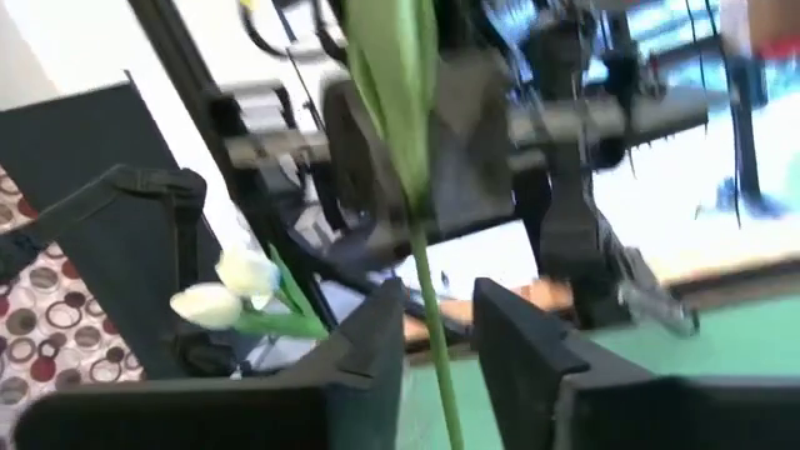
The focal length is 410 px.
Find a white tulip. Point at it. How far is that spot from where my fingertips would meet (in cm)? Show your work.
Where the fingertips would meet: pixel (447, 295), depth ≈ 10.9 cm
White tulip: pixel (206, 304), depth ≈ 29.0 cm
Forward = object depth - fingertip depth = 29.0 - 10.9 = 18.1 cm
Right of the fingertips ≈ -15.5 cm
Down from the fingertips ≈ 3.8 cm
Total distance = √(forward² + right² + down²) = √(18.1² + (-15.5)² + 3.8²) = 24.1 cm
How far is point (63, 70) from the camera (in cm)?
199.0
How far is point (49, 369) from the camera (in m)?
1.77
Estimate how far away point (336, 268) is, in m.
0.53
